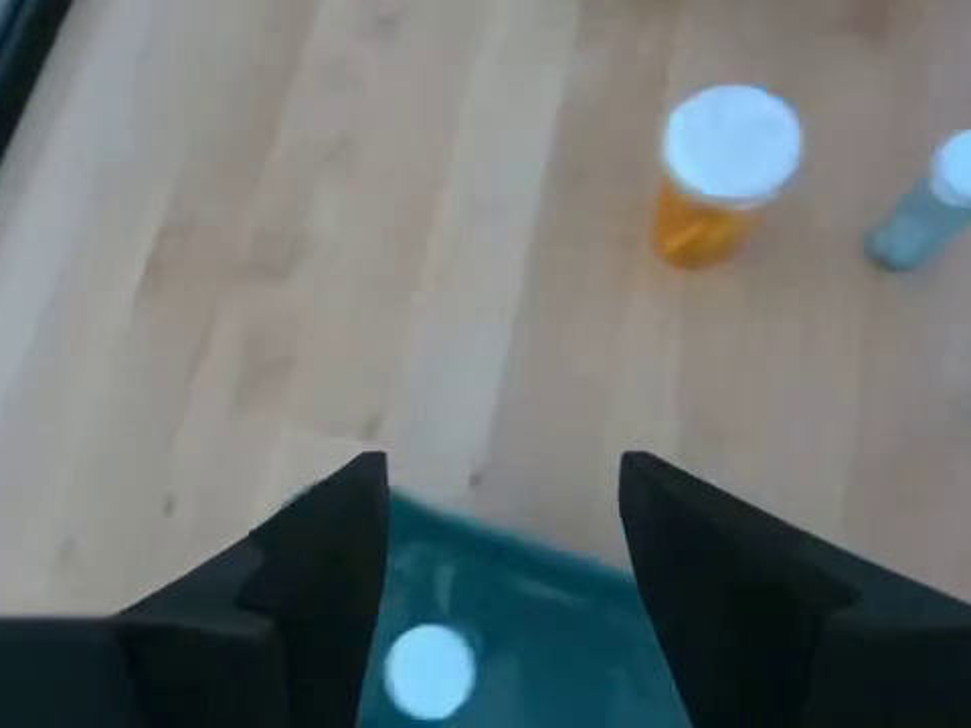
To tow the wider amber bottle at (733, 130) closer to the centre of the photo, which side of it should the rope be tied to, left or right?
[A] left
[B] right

[A] left

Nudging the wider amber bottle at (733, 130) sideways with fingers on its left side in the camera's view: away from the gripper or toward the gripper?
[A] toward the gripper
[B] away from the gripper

[B] away from the gripper

